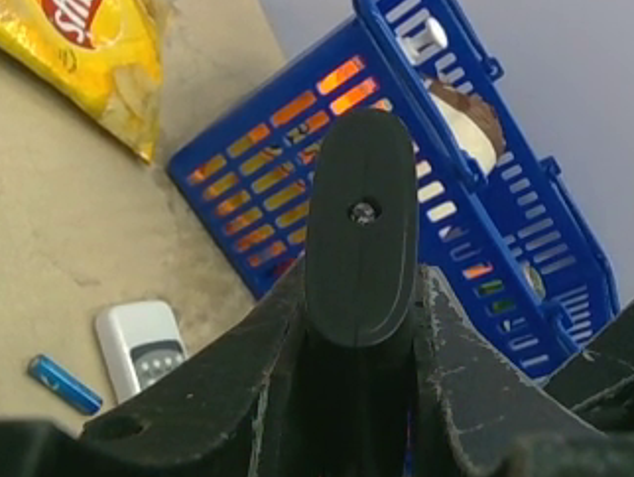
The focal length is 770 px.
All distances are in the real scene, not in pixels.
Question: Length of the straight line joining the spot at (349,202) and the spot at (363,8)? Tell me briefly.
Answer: Estimated: 14.9 in.

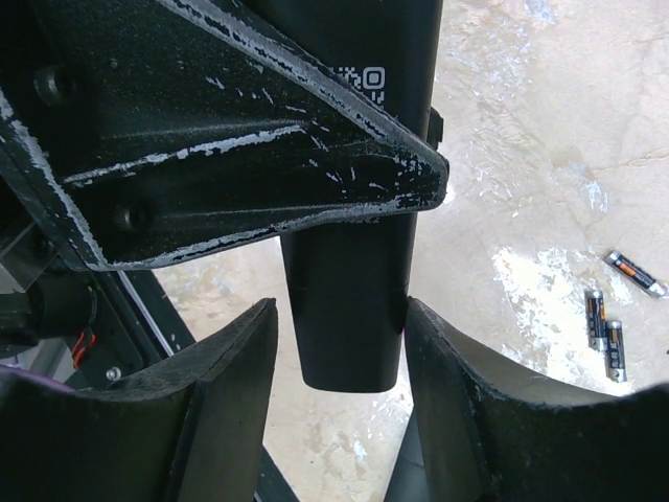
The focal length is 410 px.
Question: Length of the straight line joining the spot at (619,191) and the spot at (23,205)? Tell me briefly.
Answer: Estimated: 13.7 in.

